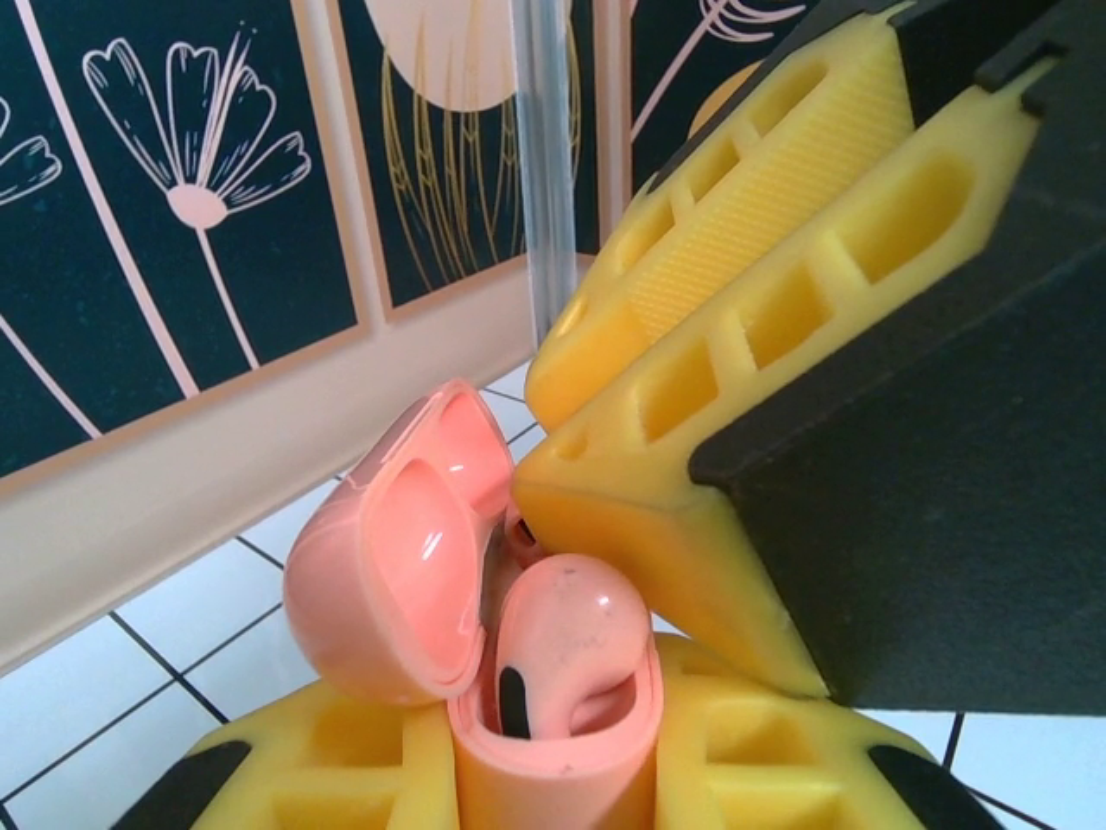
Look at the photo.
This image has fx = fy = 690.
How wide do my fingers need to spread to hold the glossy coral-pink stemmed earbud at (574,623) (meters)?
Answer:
0.015 m
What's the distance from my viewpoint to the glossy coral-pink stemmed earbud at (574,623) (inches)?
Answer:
2.6 in
